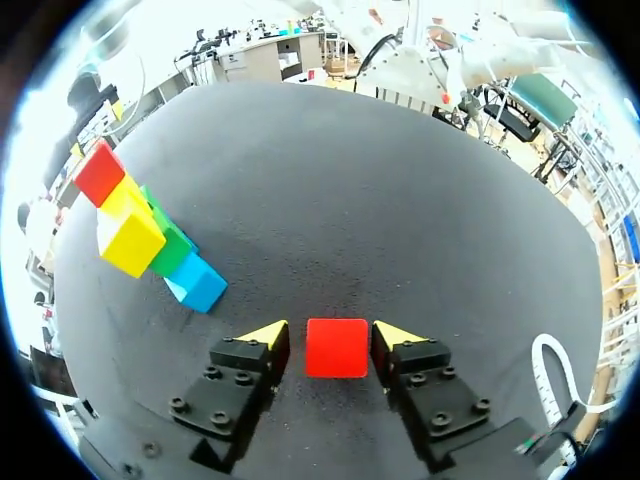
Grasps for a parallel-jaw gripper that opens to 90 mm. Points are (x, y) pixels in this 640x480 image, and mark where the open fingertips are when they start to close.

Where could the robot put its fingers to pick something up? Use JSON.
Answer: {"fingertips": [[293, 348], [381, 347]]}

